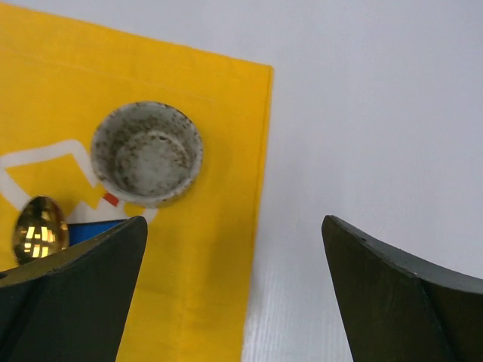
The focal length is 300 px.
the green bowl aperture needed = not in frame
